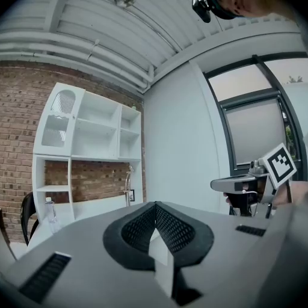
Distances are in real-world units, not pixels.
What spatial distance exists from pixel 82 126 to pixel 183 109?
1136 millimetres

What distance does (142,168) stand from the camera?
1.412 metres

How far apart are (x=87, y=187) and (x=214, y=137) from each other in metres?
1.413

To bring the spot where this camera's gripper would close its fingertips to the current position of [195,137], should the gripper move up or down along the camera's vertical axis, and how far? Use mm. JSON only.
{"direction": "up", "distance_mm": 235}

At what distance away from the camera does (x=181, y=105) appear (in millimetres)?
1061

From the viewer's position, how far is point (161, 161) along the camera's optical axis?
4.062ft

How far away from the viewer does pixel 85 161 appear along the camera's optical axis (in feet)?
2.802

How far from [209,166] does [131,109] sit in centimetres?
106.6

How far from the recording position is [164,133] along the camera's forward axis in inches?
48.48

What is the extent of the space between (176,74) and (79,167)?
180.5 cm

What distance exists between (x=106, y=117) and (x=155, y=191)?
1.214 m

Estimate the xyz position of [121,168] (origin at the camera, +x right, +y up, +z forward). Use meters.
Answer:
(-0.435, -0.188, 1.158)

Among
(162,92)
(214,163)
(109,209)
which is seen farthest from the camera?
(162,92)

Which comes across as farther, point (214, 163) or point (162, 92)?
point (162, 92)

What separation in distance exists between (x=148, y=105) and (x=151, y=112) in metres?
0.199

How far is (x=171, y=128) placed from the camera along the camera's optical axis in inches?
45.33

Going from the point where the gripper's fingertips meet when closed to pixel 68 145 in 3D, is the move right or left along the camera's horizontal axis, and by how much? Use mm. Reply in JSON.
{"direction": "left", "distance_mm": 645}

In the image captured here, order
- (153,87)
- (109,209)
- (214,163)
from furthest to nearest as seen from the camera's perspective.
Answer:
(153,87)
(109,209)
(214,163)

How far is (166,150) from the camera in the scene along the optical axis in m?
1.184

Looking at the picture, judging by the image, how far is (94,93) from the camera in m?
0.717

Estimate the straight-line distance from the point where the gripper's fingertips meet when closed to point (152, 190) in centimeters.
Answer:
130.9

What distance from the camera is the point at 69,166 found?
52.6 cm

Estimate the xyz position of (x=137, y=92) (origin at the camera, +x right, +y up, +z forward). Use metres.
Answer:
(-0.307, 1.166, 1.513)

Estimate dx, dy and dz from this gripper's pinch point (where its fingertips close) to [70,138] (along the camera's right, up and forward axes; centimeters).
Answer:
(-63.9, 17.5, 43.3)

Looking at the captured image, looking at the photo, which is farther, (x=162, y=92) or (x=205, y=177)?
(x=162, y=92)

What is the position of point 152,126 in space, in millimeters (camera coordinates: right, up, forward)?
(-33, 438, 1419)

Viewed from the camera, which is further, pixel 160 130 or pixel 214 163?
pixel 160 130
